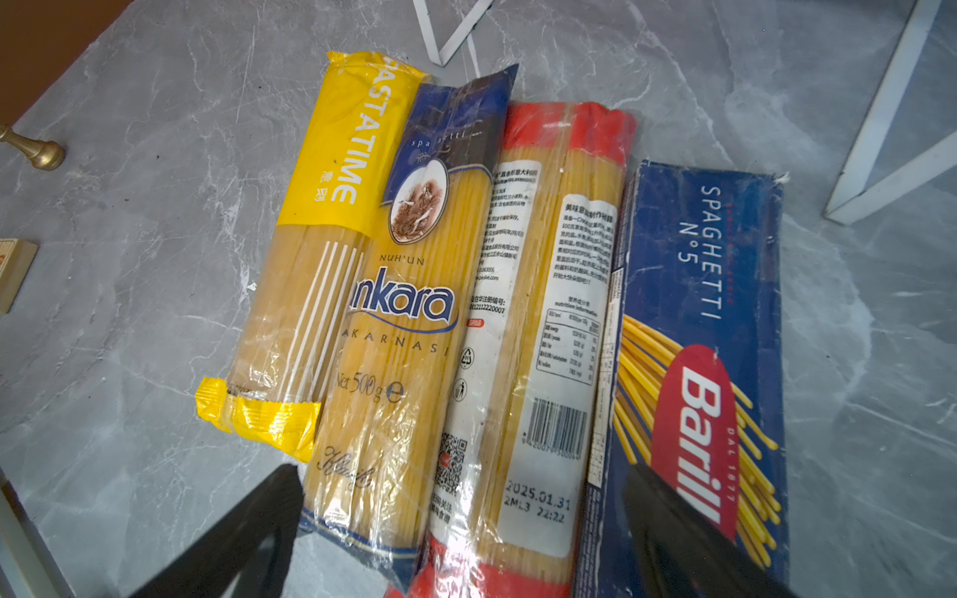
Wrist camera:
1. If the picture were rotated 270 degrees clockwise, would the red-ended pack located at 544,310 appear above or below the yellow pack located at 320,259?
Above.
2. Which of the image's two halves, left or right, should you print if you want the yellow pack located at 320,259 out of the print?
Right.
